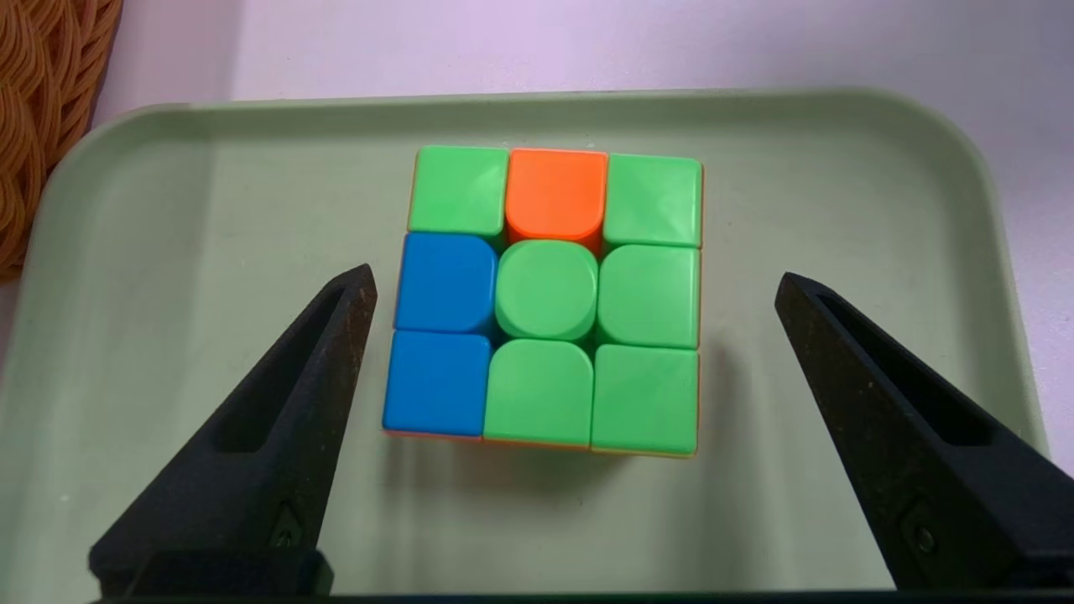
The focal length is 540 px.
Does moving the colour-tiled puzzle cube located at x=550, y=304 to where the wicker basket located at x=57, y=32 is mean moving it farther from the camera or closer to the camera? farther
Considering the gripper fingers open to 0.02 m, is the colour-tiled puzzle cube located at x=550, y=304 too wide to fit between them? Reply YES or NO. YES
Against the wicker basket located at x=57, y=32, is the colour-tiled puzzle cube located at x=550, y=304 down or up in the picture? down
Along the camera's depth axis, is the green tray located at x=218, y=204 closer or farther than the colour-tiled puzzle cube located at x=550, y=304? farther
If the wicker basket located at x=57, y=32 were slid to the green tray located at x=218, y=204, which way would it move in the image, down or up? down
As the image shows it, is the green tray located at x=218, y=204 left or right of the colour-tiled puzzle cube located at x=550, y=304? left
Looking at the picture, would you say the wicker basket located at x=57, y=32 is left or right of the colour-tiled puzzle cube located at x=550, y=304? left
